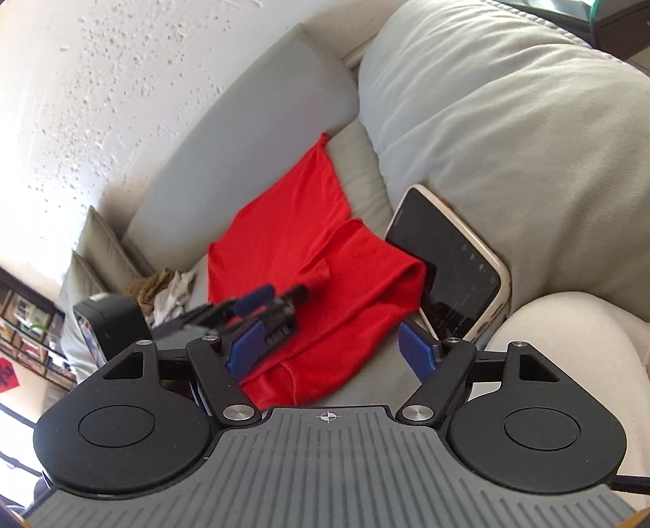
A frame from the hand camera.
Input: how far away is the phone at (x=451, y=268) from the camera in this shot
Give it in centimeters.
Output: 23.0 centimeters from the camera.
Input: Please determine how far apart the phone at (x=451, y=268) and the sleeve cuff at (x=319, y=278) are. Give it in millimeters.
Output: Somewhere around 159 millimeters.
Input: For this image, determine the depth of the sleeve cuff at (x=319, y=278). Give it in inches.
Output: Depth: 13.5 inches.
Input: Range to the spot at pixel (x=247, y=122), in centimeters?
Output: Roughly 63.8 centimeters.
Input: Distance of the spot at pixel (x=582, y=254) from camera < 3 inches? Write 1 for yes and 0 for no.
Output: 0
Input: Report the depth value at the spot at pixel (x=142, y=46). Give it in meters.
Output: It's roughly 0.550 meters from the lens.
